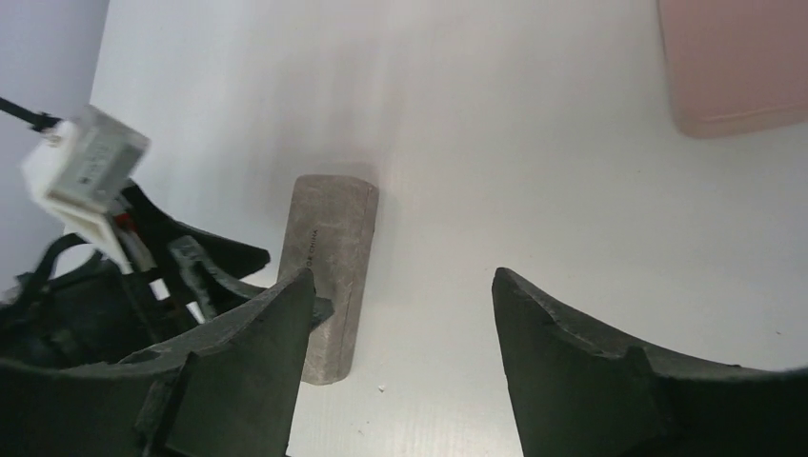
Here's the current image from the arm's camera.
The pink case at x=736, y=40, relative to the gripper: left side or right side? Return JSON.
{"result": "right"}
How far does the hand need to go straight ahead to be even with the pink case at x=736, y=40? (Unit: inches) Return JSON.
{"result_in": 5.7}
